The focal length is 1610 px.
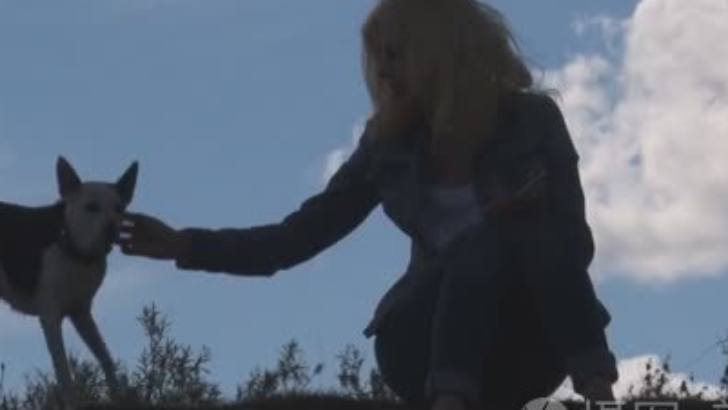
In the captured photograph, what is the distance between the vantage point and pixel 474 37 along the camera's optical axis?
19.5 feet

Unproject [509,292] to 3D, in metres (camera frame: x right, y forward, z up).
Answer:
(0.52, 5.77, -0.32)

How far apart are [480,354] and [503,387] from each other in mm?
733

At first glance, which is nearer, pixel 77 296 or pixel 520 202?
pixel 520 202

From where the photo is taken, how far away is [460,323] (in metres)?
5.52

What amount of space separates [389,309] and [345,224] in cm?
50

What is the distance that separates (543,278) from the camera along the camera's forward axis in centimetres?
548

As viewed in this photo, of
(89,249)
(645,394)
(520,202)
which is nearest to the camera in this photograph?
(520,202)

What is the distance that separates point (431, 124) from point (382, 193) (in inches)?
14.0

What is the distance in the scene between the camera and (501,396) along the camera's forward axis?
250 inches

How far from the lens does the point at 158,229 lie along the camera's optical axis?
5.96 metres

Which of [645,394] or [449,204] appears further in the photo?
[645,394]

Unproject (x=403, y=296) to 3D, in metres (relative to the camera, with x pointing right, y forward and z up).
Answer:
(0.15, 5.96, -0.34)

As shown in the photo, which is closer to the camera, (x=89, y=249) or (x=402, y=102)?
(x=402, y=102)

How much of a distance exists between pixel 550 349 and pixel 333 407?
1.08 meters

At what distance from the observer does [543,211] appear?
5.62 meters

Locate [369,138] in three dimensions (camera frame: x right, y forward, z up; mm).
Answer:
(21, 6302, 260)

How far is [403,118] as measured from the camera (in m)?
6.07

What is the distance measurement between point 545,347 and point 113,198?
359 centimetres

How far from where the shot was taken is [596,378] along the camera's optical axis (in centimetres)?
552

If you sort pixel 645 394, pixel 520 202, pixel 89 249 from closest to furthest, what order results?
pixel 520 202 → pixel 645 394 → pixel 89 249

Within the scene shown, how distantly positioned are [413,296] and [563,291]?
640mm

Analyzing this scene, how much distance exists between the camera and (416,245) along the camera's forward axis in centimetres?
619
